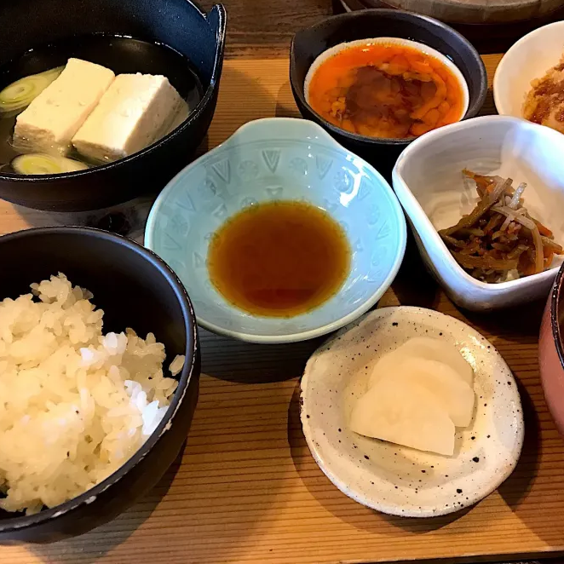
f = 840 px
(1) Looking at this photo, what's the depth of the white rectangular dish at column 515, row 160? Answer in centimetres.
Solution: about 43.4 centimetres
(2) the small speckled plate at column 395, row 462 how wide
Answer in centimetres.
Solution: about 9.6 centimetres
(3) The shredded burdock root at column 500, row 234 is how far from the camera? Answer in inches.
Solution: about 15.9 inches
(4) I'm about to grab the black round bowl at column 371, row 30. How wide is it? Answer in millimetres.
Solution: about 107 millimetres
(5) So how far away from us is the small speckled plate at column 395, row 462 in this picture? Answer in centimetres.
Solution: about 34.9 centimetres
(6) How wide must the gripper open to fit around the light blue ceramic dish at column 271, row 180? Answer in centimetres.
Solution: about 12.5 centimetres
